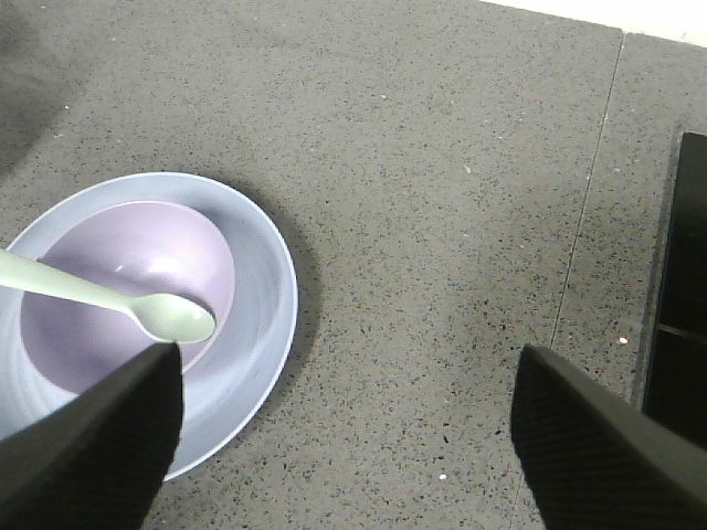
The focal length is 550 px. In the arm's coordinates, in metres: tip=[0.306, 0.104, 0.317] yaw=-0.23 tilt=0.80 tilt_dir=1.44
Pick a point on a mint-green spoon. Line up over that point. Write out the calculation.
Mint-green spoon: at (170, 319)
Spot straight below the gripper: (382, 461)
Gap right in the picture ~ -0.144 m
Gap up in the picture ~ 0.089 m
Picture right, in the arm's axes = (cos(yaw), sin(yaw)) = (cos(-0.23), sin(-0.23)) = (0.974, -0.228)
Picture up, in the arm's axes = (-sin(yaw), cos(yaw)) = (0.228, 0.974)
Move = gap right * picture right + gap up * picture up = -0.144 * (0.974, -0.228) + 0.089 * (0.228, 0.974) = (-0.120, 0.120) m
Target = tip + move = (0.306, 0.104) + (-0.120, 0.120) = (0.186, 0.224) m
Length of the move = sqrt((-0.120)**2 + 0.120**2) = 0.170 m
Lined up before the move (within 0.02 m)? 0.170 >= 0.02, so no
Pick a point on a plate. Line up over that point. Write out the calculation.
Plate: at (232, 380)
Spot straight below the gripper: (382, 461)
Gap right in the picture ~ -0.100 m
Gap up in the picture ~ 0.050 m
Picture right, in the arm's axes = (cos(yaw), sin(yaw)) = (cos(-0.23), sin(-0.23)) = (0.974, -0.228)
Picture up, in the arm's axes = (-sin(yaw), cos(yaw)) = (0.228, 0.974)
Move = gap right * picture right + gap up * picture up = -0.100 * (0.974, -0.228) + 0.050 * (0.228, 0.974) = (-0.086, 0.072) m
Target = tip + move = (0.306, 0.104) + (-0.086, 0.072) = (0.220, 0.176) m
Length of the move = sqrt((-0.086)**2 + 0.072**2) = 0.112 m
Lined up before the move (within 0.02 m)? 0.112 >= 0.02, so no
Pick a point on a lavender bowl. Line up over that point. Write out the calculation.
Lavender bowl: at (140, 247)
Spot straight below the gripper: (382, 461)
Gap right in the picture ~ -0.177 m
Gap up in the picture ~ 0.145 m
Picture right, in the arm's axes = (cos(yaw), sin(yaw)) = (cos(-0.23), sin(-0.23)) = (0.974, -0.228)
Picture up, in the arm's axes = (-sin(yaw), cos(yaw)) = (0.228, 0.974)
Move = gap right * picture right + gap up * picture up = -0.177 * (0.974, -0.228) + 0.145 * (0.228, 0.974) = (-0.139, 0.182) m
Target = tip + move = (0.306, 0.104) + (-0.139, 0.182) = (0.167, 0.286) m
Length of the move = sqrt((-0.139)**2 + 0.182**2) = 0.229 m
Lined up before the move (within 0.02 m)? 0.229 >= 0.02, so no
